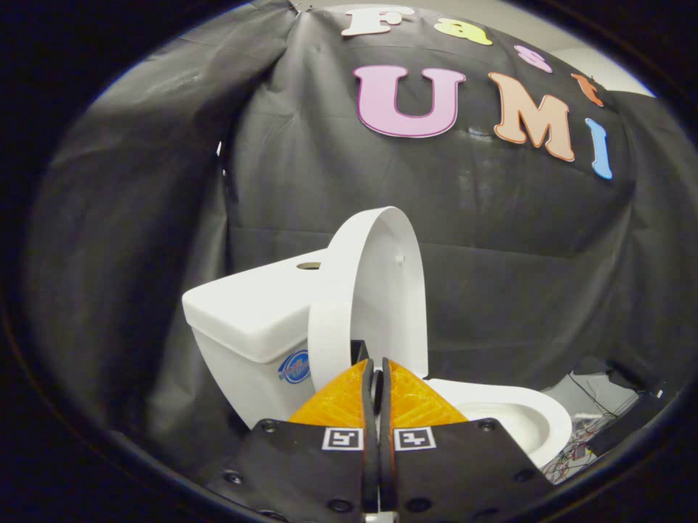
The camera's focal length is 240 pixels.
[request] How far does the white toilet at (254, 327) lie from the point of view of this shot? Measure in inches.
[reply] 5.8 inches.
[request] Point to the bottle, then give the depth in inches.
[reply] Not found.
